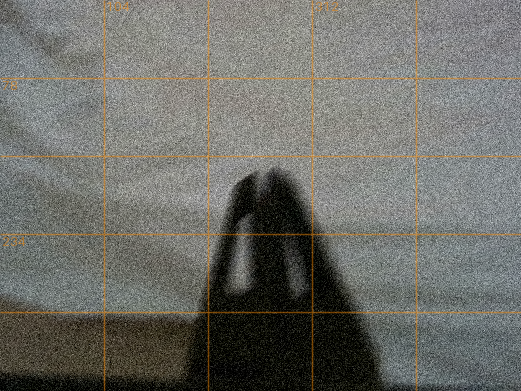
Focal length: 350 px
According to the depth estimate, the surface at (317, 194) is 0.335m from the camera.
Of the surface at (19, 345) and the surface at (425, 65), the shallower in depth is the surface at (425, 65).
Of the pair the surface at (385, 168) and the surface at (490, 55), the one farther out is the surface at (490, 55).
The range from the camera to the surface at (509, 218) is 0.313m.
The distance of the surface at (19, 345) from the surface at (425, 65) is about 0.949m.
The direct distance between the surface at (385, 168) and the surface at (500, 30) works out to 0.363m.
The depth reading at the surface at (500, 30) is 0.539m.
